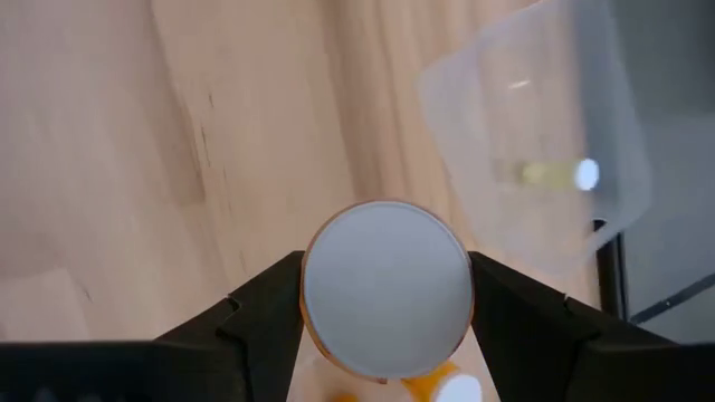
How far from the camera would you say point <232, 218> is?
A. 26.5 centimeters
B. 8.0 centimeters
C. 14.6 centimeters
A. 26.5 centimeters
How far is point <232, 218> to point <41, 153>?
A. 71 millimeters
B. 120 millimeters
B. 120 millimeters
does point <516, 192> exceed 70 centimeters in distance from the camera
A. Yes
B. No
B. No
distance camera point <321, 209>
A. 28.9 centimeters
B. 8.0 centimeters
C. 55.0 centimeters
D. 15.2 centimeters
A. 28.9 centimeters
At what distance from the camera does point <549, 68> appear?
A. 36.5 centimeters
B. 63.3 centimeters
A. 36.5 centimeters
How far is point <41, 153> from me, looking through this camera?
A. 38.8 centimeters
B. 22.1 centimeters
B. 22.1 centimeters
